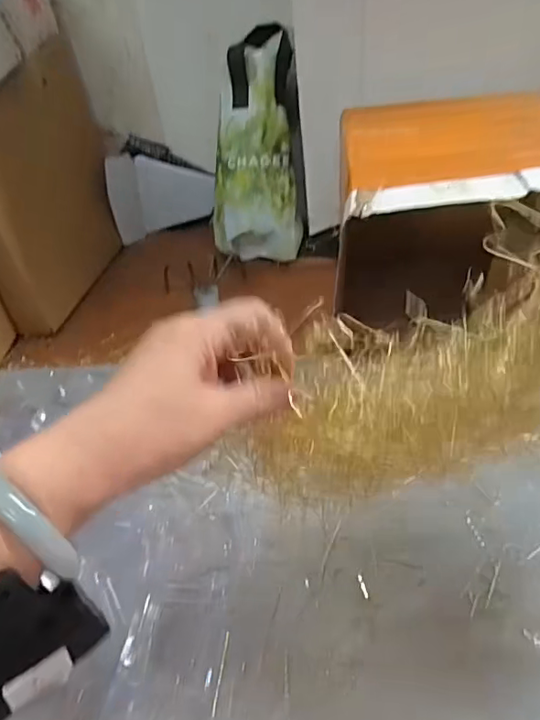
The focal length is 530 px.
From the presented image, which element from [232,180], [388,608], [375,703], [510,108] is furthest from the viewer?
[232,180]

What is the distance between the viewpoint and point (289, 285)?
2.655ft

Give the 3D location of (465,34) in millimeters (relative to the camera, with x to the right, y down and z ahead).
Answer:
(232, -386, 628)

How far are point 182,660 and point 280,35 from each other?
78.3 centimetres

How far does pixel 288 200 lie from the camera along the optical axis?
79.1cm

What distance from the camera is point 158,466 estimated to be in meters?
0.230

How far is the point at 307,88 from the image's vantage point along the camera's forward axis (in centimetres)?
71.6

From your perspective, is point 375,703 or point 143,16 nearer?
point 375,703

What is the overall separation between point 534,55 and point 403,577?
620 millimetres

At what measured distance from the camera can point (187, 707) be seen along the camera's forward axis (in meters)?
0.365

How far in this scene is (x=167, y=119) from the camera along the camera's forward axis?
879 millimetres

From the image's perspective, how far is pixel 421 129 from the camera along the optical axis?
0.601 m

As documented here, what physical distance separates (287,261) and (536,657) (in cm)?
60.1

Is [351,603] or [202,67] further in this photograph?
[202,67]

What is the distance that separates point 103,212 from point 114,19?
0.276 metres

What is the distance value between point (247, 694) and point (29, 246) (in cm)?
59.2

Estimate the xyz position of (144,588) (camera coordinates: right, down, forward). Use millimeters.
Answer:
(-100, 181, 419)

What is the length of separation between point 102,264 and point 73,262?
75 mm

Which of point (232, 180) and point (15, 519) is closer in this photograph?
point (15, 519)

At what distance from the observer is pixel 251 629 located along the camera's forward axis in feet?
1.309

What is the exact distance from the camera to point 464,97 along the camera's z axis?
65.1cm

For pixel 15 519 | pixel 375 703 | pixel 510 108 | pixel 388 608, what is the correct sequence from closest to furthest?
pixel 15 519 < pixel 375 703 < pixel 388 608 < pixel 510 108

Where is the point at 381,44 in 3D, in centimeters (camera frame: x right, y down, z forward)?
(14.0, -39.6, 66.5)
